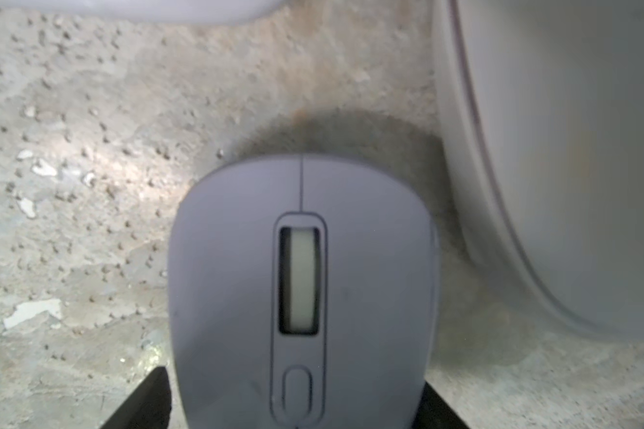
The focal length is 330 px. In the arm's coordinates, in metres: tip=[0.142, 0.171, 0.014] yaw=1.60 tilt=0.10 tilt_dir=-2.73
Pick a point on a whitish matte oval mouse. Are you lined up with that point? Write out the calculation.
Whitish matte oval mouse: pixel (294, 406)
Where the gripper would land: (278, 351)
Gap right in the image ≈ 0.004 m
Gap up in the image ≈ 0.019 m, ignoring height (the point only appears below the landing spot because of the viewpoint)
Image right, in the arm's axes = (cos(yaw), sin(yaw)) = (cos(1.60), sin(1.60)) = (-0.029, 1.000)
Image up, in the arm's axes = (-sin(yaw), cos(yaw)) = (-1.000, -0.029)
Move = gap right × image right + gap up × image up = 0.004 × (-0.029, 1.000) + 0.019 × (-1.000, -0.029) = (-0.019, 0.003) m
Target = tip + move = (0.142, 0.171) + (-0.019, 0.003) = (0.123, 0.174) m
Distance to move = √((-0.019)² + 0.003²) = 0.019 m
Lined up (within 0.02 m)? 0.019 < 0.02, so yes
